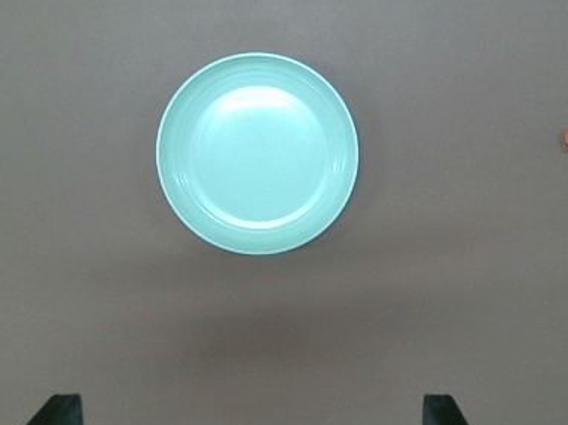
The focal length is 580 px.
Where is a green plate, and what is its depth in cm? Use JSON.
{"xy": [256, 153], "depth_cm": 58.0}
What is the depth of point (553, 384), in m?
0.622
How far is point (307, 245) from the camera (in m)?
0.599
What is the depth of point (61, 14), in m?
0.566
